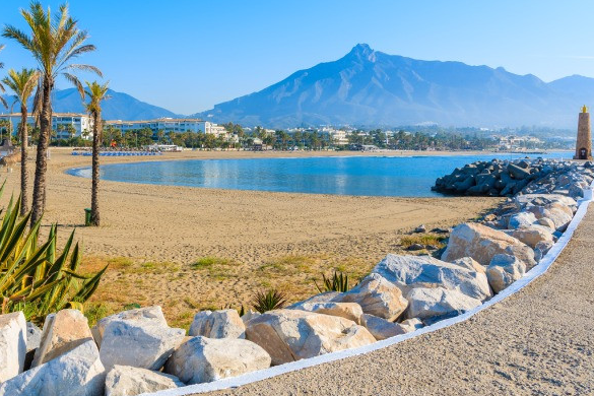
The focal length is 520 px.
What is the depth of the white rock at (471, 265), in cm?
603.5
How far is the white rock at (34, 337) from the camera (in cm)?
373.5
